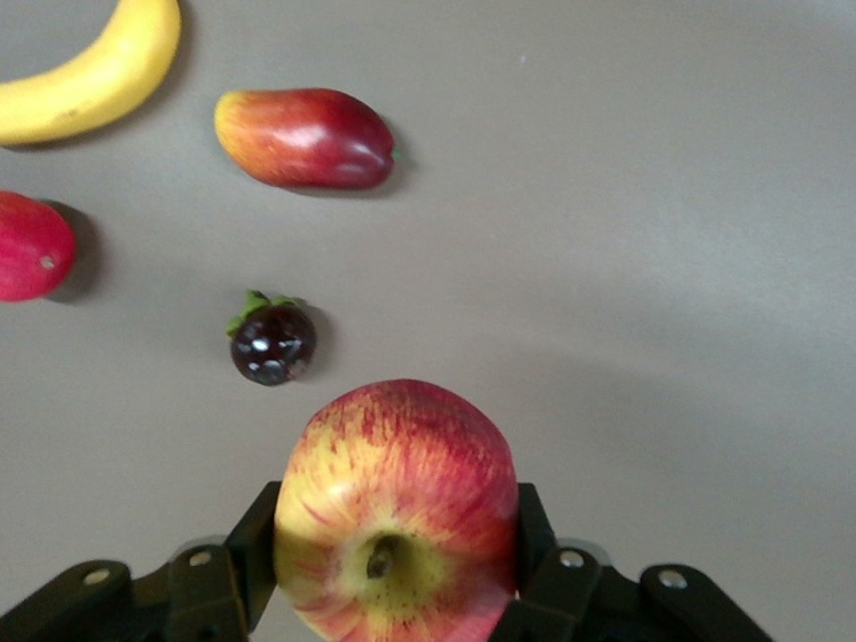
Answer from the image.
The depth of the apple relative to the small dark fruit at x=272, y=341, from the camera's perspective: closer.
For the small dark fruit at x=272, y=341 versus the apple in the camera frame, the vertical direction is up.
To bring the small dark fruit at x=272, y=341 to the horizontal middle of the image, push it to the right.
